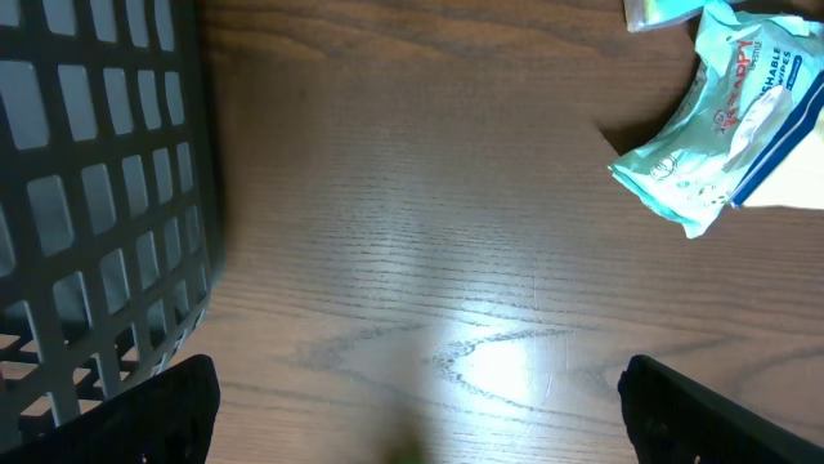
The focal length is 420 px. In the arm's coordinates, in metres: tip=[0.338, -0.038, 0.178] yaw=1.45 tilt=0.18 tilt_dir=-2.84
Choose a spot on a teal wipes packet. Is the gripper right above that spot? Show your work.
Teal wipes packet: pixel (760, 50)
Where the gripper would land: (435, 200)
Gap right in the picture ≈ 0.155 m
Gap up in the picture ≈ 0.087 m
Picture right, in the arm's axes = (cos(yaw), sin(yaw)) = (cos(1.45), sin(1.45)) = (0.121, 0.993)
Picture up, in the arm's axes = (-sin(yaw), cos(yaw)) = (-0.993, 0.121)
Move = gap right * picture right + gap up * picture up = 0.155 * (0.121, 0.993) + 0.087 * (-0.993, 0.121) = (-0.068, 0.164) m
New position = tip + move = (0.338, -0.038) + (-0.068, 0.164) = (0.270, 0.126) m
Distance to move = sqrt((-0.068)^2 + 0.164^2) = 0.178 m
Lined up (within 0.02 m)? 0.178 >= 0.02, so no
